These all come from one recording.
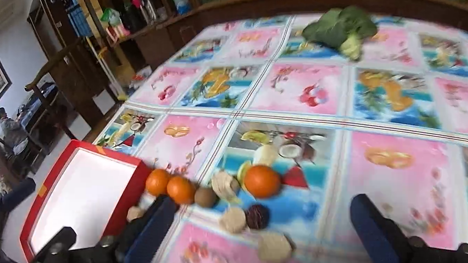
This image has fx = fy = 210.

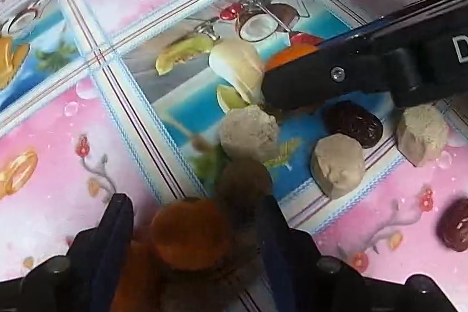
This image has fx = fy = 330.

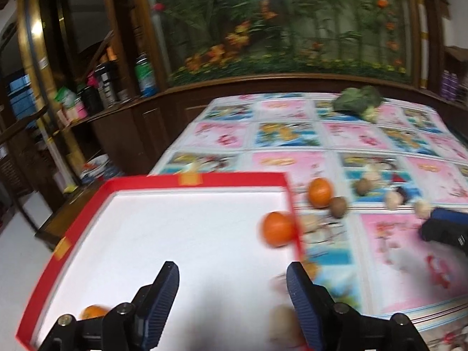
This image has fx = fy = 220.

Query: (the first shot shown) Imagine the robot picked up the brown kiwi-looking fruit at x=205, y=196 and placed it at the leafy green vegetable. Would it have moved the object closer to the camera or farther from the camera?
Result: Farther
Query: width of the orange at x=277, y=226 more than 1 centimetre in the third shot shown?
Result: Yes
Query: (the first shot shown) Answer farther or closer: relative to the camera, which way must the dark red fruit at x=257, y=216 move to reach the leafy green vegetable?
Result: Farther
